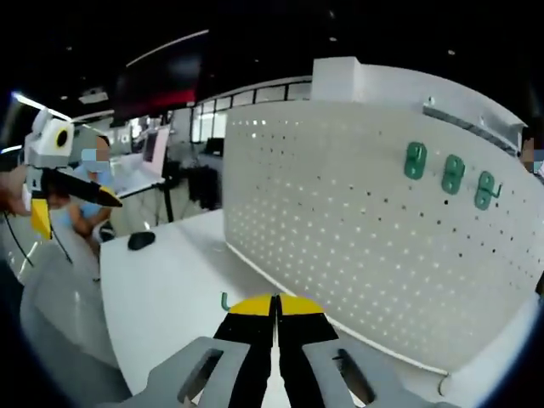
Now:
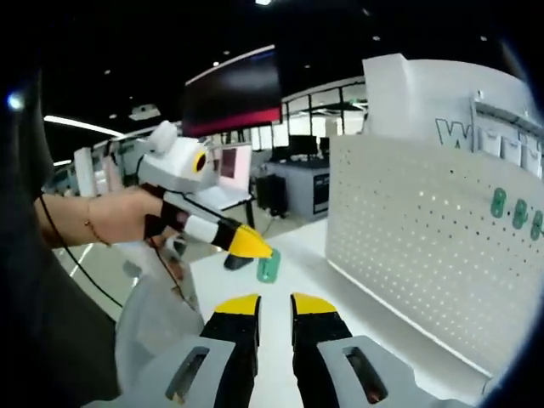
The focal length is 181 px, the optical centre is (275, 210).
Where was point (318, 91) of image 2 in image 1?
[264, 86]
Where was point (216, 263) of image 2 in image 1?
[121, 245]
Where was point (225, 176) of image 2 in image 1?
[146, 160]
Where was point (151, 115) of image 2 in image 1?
[99, 99]
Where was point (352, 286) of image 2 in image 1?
[252, 272]
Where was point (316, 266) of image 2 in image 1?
[217, 250]
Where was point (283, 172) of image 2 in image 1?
[215, 163]
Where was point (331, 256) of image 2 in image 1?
[232, 239]
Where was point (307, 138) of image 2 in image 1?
hidden
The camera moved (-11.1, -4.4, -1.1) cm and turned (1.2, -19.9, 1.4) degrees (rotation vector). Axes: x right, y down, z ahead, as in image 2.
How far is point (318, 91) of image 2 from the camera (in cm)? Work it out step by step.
In image 1: (264, 86)
Lens distortion: too large to triangulate
Depth by eye ≈ 372.8 cm
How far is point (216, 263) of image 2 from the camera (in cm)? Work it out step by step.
In image 1: (121, 245)
Lens distortion: too large to triangulate
Depth by eye ≈ 54.8 cm
